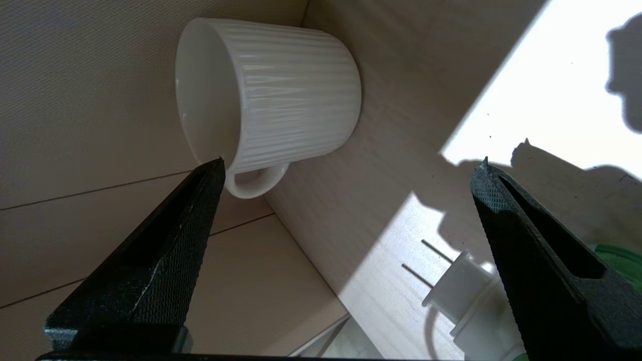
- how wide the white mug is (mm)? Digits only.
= 120
